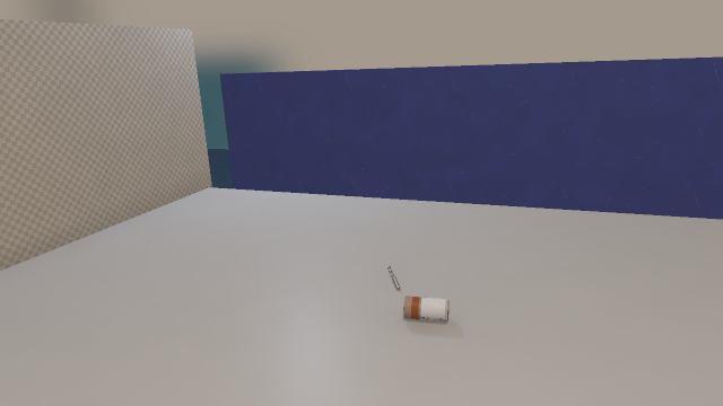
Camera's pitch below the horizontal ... 16 degrees
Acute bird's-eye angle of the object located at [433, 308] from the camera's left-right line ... 14 degrees
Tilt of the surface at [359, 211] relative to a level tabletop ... 0 degrees
